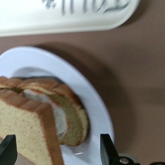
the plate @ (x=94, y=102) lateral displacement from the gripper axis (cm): right: 4.0
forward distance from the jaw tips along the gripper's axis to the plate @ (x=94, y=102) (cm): 5.4
